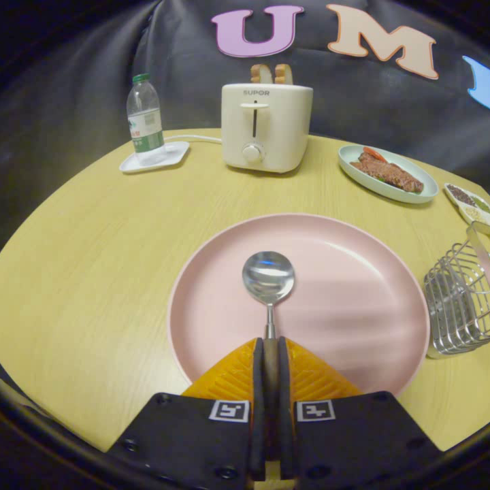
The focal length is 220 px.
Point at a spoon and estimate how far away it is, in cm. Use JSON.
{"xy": [268, 278], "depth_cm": 18.6}
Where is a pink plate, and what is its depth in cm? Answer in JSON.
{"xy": [352, 306], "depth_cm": 18.2}
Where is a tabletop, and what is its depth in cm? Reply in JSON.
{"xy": [92, 238], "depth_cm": 22.4}
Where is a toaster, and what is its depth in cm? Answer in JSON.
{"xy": [265, 127], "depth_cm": 26.4}
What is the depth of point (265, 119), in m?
0.253
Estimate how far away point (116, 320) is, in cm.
15.8
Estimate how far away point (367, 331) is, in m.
0.165
